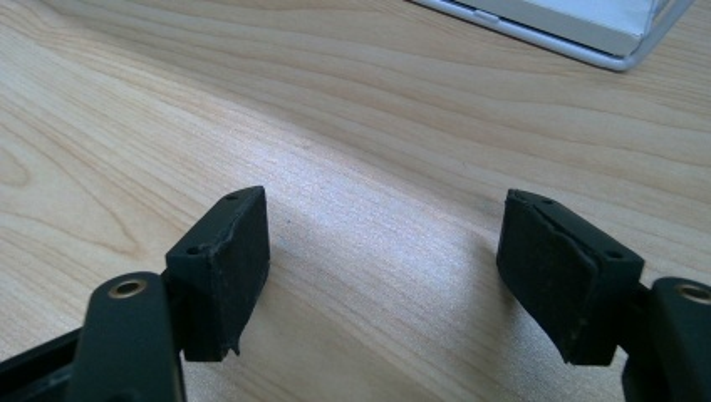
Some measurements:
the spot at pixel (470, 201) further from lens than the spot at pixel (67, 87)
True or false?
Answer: false
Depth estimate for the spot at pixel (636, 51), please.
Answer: approximately 13.4 centimetres
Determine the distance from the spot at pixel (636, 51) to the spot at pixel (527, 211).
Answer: approximately 10.3 centimetres
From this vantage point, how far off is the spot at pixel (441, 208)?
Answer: approximately 11.3 centimetres
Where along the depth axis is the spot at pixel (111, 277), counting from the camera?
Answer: approximately 10.3 centimetres
